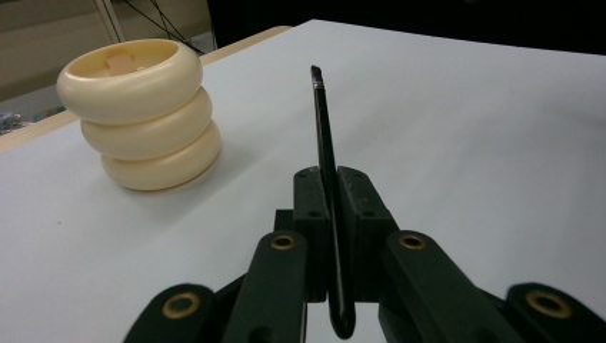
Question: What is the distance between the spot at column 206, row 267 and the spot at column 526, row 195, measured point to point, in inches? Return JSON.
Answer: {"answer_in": 10}

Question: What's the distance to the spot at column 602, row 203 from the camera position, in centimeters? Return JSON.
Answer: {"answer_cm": 23}

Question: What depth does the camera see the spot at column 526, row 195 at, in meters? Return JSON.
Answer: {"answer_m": 0.24}

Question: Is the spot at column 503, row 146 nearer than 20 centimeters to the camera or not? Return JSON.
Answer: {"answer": false}

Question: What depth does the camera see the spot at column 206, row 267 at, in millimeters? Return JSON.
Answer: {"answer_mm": 202}

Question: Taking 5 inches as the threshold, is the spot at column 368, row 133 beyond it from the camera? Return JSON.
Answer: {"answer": true}

